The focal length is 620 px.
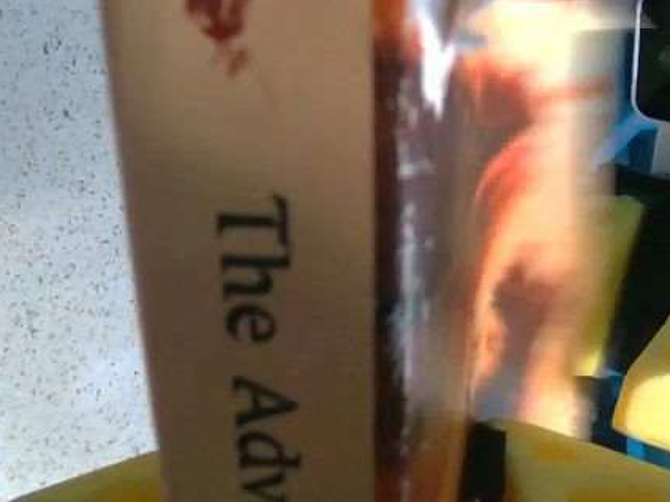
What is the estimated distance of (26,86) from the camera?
0.964ft

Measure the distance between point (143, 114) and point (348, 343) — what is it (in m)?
0.02

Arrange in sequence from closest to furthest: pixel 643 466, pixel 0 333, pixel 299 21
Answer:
pixel 299 21 → pixel 643 466 → pixel 0 333

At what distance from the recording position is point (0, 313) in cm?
28.4

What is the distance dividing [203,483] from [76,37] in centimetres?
32.0

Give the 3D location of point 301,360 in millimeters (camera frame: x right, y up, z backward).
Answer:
(-3, -8, -48)

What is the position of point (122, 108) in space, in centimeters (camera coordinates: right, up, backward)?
(-1.5, 1.0, -4.4)

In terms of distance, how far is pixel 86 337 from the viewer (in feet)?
1.06

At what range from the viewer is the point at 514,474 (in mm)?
72

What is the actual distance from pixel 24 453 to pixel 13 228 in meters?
0.10

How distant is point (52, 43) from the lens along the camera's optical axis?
0.31 meters

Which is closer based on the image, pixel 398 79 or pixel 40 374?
pixel 398 79

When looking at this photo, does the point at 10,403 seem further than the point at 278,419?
Yes

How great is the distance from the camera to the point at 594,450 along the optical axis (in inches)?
3.00

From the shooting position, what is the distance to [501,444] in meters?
0.08

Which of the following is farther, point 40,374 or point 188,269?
point 40,374

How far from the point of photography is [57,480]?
1.015ft

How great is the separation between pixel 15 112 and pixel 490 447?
0.920 ft

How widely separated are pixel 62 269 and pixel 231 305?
293mm

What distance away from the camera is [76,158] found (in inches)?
12.53

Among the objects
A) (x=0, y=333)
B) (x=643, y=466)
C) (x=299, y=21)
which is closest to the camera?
(x=299, y=21)

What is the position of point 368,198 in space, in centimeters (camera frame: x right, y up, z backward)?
(0.2, 0.4, -4.4)

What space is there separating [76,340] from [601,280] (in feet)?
0.84
